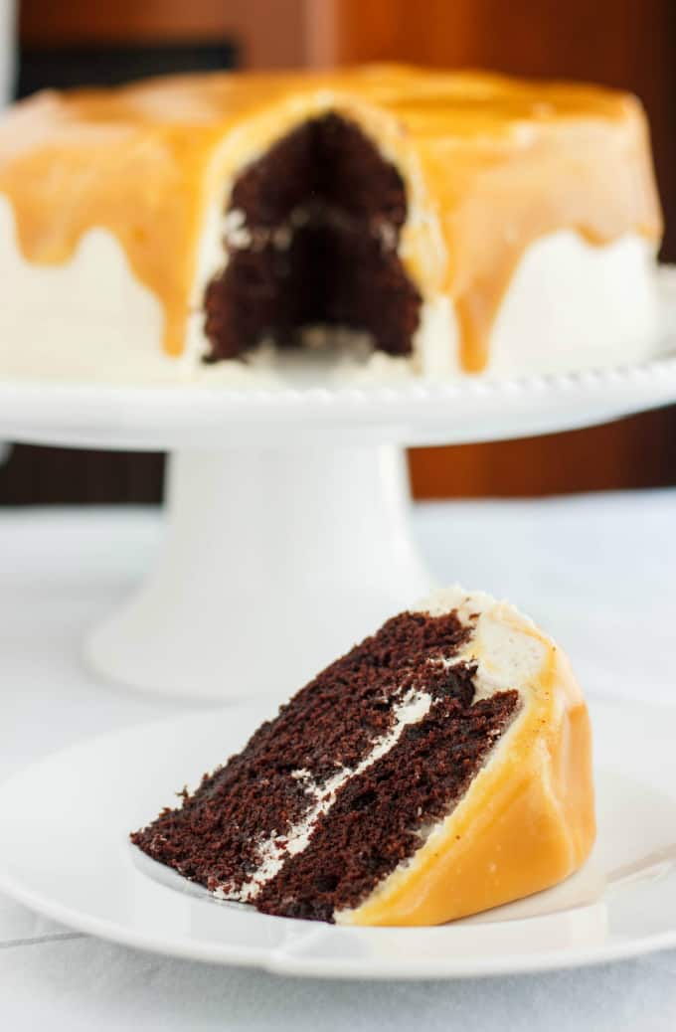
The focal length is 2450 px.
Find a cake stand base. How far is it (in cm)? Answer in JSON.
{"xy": [266, 572], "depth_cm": 87.6}
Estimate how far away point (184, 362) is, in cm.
90.7
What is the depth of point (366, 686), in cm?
64.5
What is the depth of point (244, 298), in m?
1.05
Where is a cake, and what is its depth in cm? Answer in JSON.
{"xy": [401, 779], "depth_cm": 61.3}
